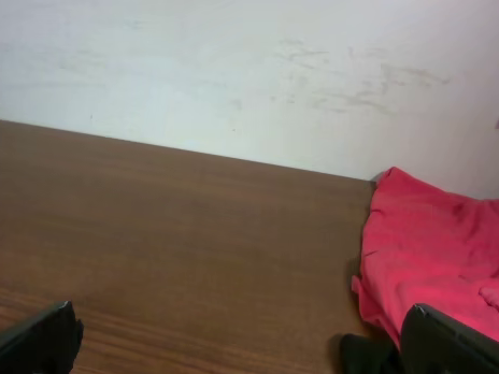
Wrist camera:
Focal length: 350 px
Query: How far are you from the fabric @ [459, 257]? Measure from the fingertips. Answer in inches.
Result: 16.5
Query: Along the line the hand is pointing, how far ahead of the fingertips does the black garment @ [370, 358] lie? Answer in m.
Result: 0.118
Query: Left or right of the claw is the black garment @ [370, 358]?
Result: right
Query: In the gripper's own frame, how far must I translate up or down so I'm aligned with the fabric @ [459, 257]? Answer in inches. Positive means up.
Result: -6.8
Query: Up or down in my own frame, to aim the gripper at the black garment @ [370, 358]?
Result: down
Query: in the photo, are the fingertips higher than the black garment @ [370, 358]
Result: yes
